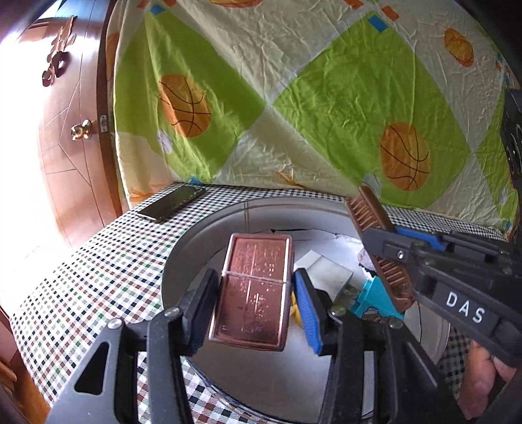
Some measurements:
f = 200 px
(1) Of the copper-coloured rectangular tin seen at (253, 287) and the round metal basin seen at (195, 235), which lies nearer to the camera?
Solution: the copper-coloured rectangular tin
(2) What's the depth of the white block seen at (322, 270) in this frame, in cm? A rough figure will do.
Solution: 16 cm
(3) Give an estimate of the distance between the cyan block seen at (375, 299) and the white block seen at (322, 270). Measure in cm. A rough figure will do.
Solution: 5 cm
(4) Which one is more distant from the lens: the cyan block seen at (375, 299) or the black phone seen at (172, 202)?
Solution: the black phone
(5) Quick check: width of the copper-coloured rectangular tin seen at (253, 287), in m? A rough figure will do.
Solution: 0.04 m
